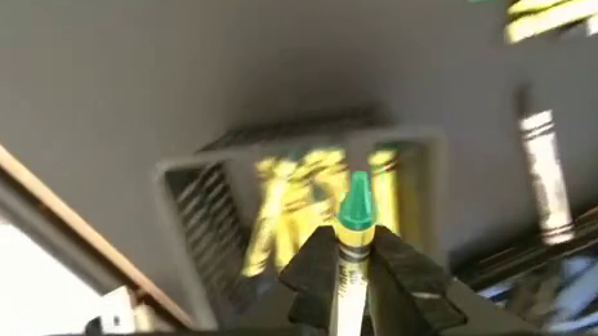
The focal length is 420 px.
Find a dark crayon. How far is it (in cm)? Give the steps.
Pixel: (540, 177)
Edges: (527, 167), (560, 160)
Apparent size = √((560 − 527)² + (167 − 160)²) = 34 px
Real size ≈ 1.6 cm
Distance = focal length × real size / apparent size = 420 × 1.6 / 34 = 19.8 cm
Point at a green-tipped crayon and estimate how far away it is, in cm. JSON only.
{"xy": [356, 207], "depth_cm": 9.8}
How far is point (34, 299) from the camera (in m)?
0.265
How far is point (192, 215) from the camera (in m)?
0.182
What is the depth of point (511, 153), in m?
0.213
